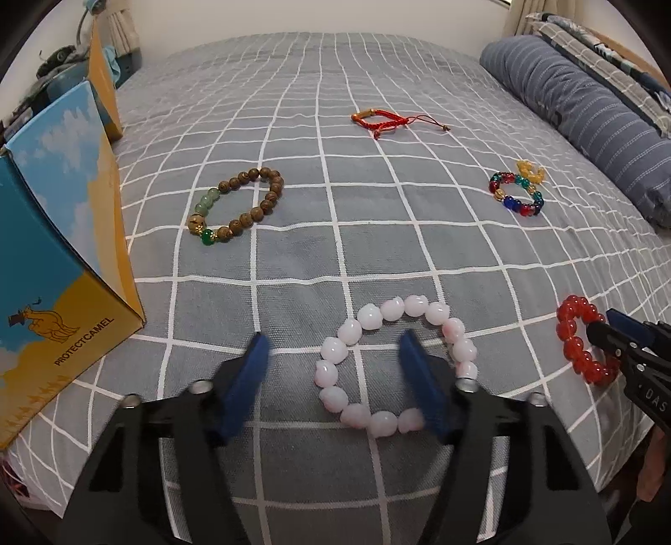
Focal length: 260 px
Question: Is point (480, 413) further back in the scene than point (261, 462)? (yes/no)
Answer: no

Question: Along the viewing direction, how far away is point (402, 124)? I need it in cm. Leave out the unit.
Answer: 23.4

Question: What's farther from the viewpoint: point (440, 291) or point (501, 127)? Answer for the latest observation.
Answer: point (501, 127)

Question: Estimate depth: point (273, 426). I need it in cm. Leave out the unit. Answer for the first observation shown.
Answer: 9.2

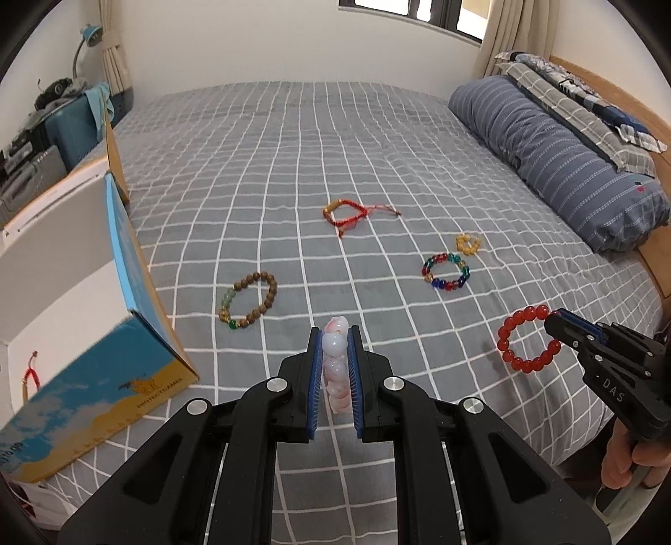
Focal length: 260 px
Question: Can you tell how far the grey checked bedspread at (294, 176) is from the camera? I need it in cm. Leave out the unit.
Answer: 43.6

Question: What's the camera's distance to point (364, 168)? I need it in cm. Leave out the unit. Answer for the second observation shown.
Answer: 48.1

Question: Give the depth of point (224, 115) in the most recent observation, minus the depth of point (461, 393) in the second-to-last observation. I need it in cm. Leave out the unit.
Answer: 61.7

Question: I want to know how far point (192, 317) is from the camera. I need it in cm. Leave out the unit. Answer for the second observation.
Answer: 23.3

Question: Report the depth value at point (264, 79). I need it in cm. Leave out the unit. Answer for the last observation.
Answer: 85.3

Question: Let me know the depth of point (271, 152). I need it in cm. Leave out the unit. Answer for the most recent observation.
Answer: 50.9

